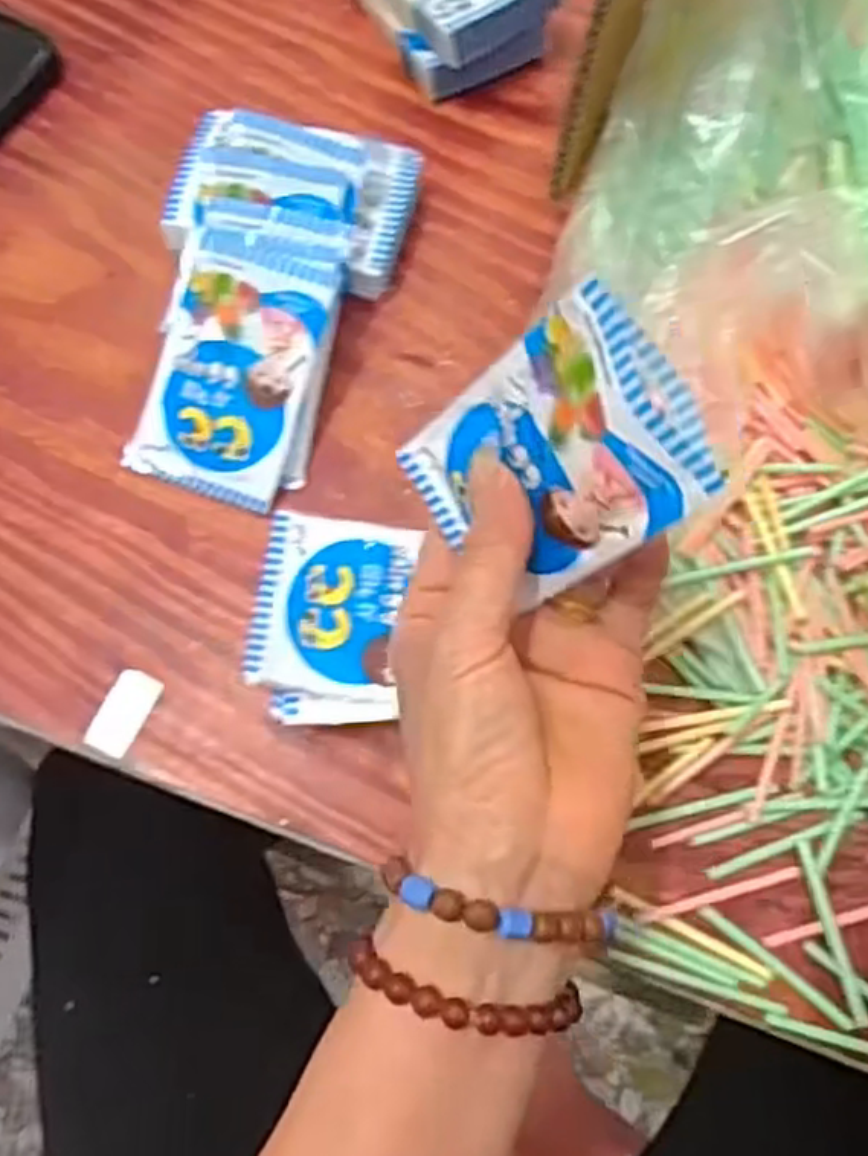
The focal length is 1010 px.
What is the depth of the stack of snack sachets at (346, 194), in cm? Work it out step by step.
Endpoints: (178, 166), (409, 227)
Physical span ≈ 10.9 cm
Span in the image = √((409 − 178)² + (227 − 166)²) = 239 px
Distance = focal length × physical span ÷ span in the image = 1010 × 10.9 ÷ 239 = 46.1 cm
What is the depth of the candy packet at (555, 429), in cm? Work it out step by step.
Endpoints: (454, 547), (675, 366)
Physical span ≈ 8.2 cm
Span in the image = √((675 − 454)² + (547 − 366)²) = 286 px
Distance = focal length × physical span ÷ span in the image = 1010 × 8.2 ÷ 286 = 29.0 cm
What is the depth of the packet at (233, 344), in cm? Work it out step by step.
Endpoints: (288, 219), (207, 497)
Physical span ≈ 12.2 cm
Span in the image = √((288 − 207)² + (497 − 219)²) = 290 px
Distance = focal length × physical span ÷ span in the image = 1010 × 12.2 ÷ 290 = 42.5 cm
